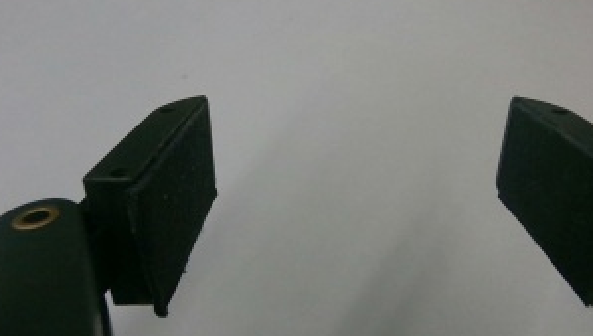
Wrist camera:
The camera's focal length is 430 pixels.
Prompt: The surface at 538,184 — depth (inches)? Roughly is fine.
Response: 4 inches.

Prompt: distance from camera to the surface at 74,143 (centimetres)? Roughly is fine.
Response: 21 centimetres.

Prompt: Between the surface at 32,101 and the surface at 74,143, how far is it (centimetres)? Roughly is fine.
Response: 4 centimetres.

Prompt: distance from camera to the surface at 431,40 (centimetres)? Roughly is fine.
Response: 21 centimetres.

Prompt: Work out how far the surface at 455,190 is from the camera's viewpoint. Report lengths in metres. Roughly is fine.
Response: 0.16 metres.

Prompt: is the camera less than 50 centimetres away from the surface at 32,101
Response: Yes.

